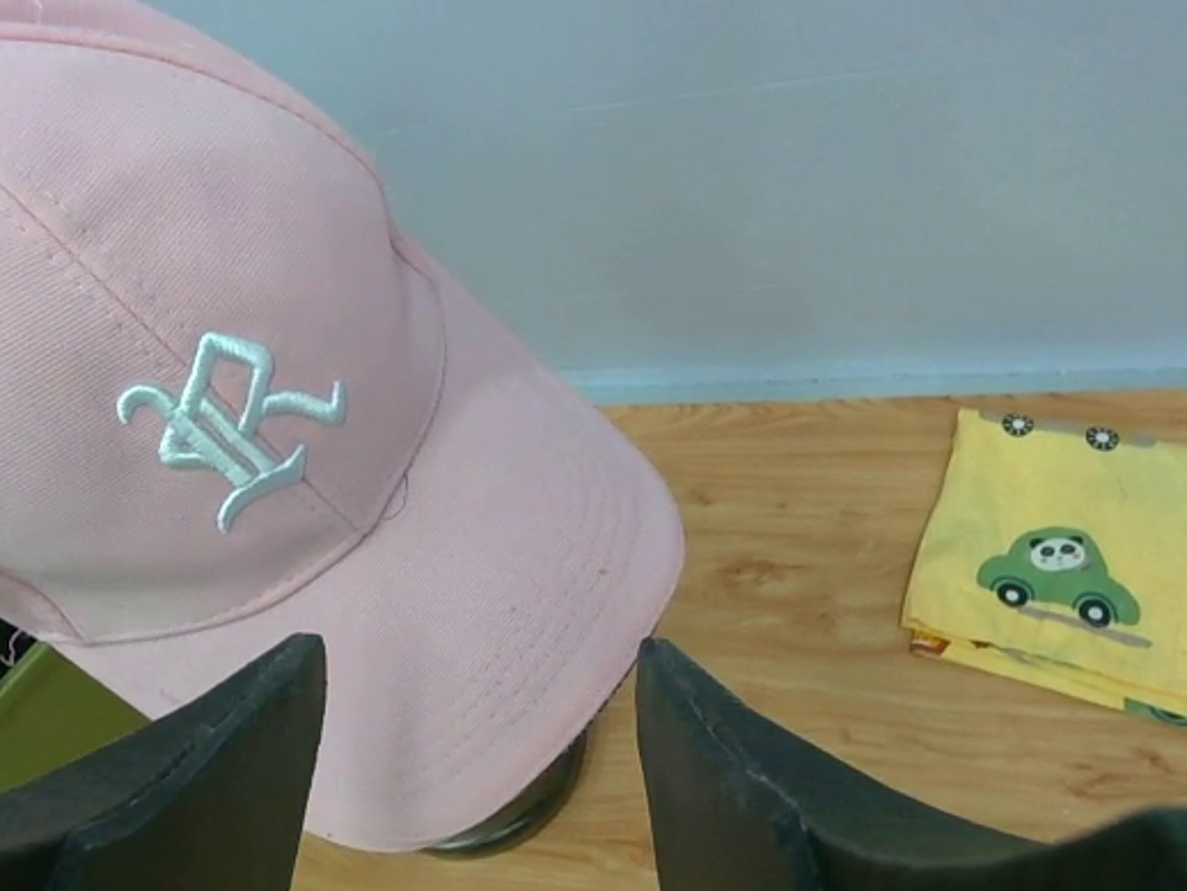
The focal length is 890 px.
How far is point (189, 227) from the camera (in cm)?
19.1
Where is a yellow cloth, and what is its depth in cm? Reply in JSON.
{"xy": [1085, 566], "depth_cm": 54.3}
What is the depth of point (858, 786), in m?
0.09
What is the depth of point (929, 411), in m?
0.64
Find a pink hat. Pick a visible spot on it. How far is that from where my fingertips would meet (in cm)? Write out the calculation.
Where the fingertips would meet: pixel (477, 660), depth ≈ 14.9 cm
Pink hat: pixel (138, 367), depth ≈ 18.9 cm
Ahead = object depth - fingertip depth = 18.9 - 14.9 = 4.0 cm
Right of the fingertips ≈ -7.4 cm
Down from the fingertips ≈ -5.7 cm
Straight-line distance = √(ahead² + right² + down²) = √(4.0² + (-7.4)² + (-5.7)²) = 10.2 cm
